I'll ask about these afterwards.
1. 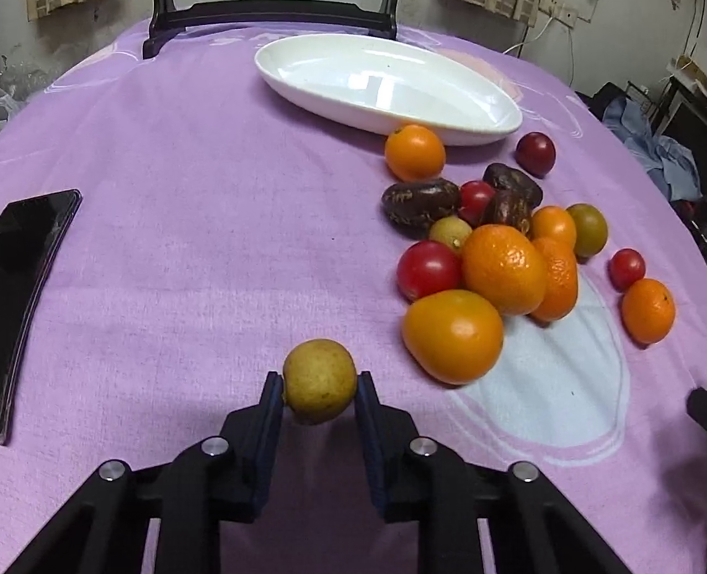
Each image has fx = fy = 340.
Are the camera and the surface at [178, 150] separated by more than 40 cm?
Nope.

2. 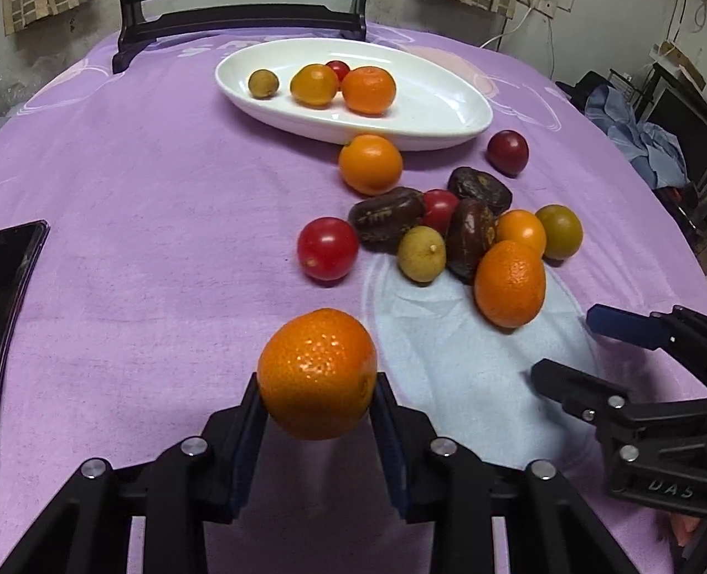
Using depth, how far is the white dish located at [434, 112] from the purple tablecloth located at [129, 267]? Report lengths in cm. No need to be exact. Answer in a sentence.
They're about 29 cm apart.

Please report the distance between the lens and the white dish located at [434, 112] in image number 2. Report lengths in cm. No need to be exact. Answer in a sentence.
The camera is 30 cm from the white dish located at [434, 112] in image number 2.

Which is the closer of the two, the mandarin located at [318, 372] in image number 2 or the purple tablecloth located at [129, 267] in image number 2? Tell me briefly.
The mandarin, by the look of it.

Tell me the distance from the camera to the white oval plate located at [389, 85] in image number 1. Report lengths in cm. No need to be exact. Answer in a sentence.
The camera is 31 cm from the white oval plate located at [389, 85] in image number 1.

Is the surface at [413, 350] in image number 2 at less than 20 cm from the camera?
Yep.

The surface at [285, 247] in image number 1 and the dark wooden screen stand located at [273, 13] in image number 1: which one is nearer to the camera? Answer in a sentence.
The surface at [285, 247] in image number 1 is closer to the camera.

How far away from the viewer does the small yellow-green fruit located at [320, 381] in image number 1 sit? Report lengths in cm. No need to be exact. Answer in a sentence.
It's roughly 11 cm from the lens.

